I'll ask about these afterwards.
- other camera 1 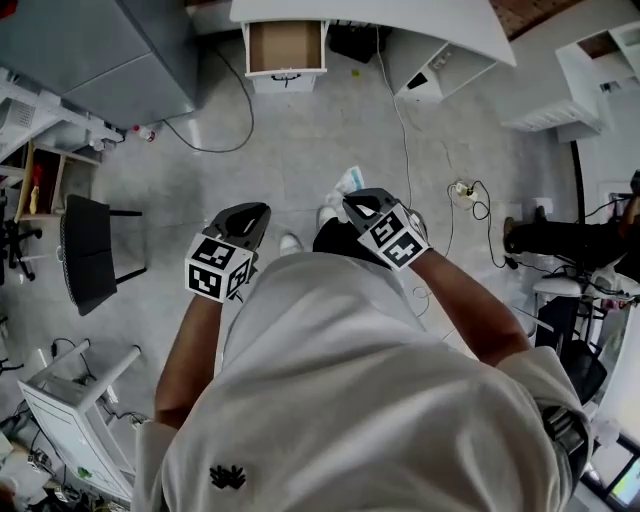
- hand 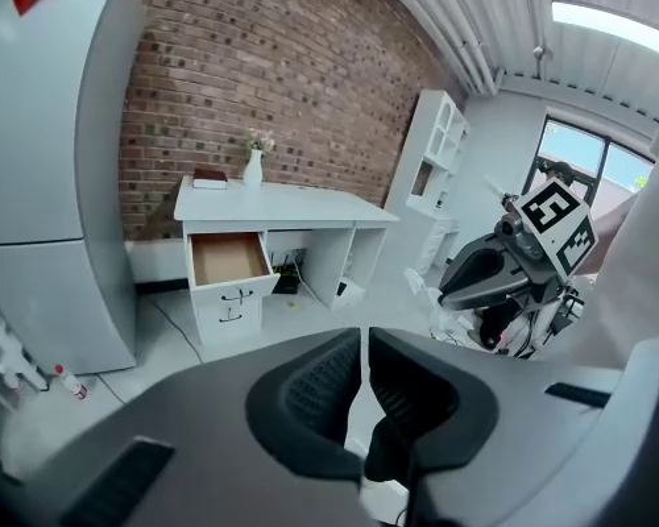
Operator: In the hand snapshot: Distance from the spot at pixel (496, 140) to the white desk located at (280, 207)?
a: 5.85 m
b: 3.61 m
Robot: b
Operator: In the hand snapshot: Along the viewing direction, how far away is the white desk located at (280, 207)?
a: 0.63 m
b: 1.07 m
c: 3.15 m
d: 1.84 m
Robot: b
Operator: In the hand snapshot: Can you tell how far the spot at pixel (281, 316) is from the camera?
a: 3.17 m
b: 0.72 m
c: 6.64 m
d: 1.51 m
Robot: d
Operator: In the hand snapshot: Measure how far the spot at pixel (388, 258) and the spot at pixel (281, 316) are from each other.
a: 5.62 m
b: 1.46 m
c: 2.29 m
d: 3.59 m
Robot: b
